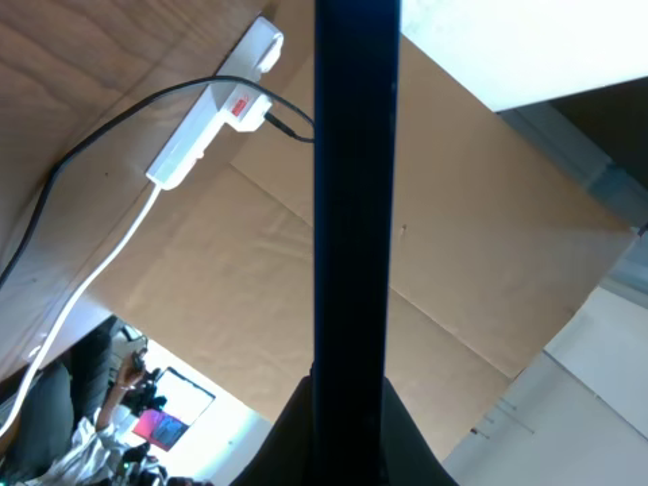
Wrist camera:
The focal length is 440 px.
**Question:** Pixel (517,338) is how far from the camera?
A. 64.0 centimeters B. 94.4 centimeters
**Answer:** B

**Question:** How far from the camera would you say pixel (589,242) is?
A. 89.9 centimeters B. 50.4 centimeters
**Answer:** A

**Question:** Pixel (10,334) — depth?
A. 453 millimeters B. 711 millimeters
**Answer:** A

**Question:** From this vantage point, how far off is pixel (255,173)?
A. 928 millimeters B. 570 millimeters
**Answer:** A

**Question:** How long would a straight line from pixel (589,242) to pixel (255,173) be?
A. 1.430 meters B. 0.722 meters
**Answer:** B

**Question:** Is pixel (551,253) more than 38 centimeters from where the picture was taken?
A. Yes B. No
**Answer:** A

